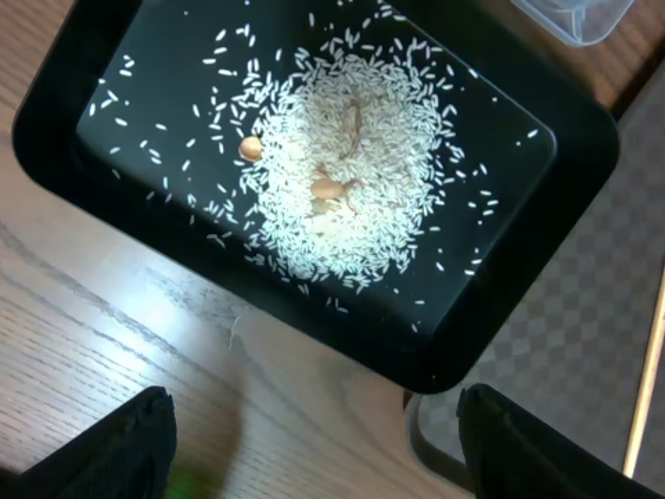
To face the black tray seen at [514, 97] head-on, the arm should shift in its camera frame up.
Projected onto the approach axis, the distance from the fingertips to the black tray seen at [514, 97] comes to 0.209 m.
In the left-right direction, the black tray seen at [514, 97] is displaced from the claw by 0.120 m to the right.
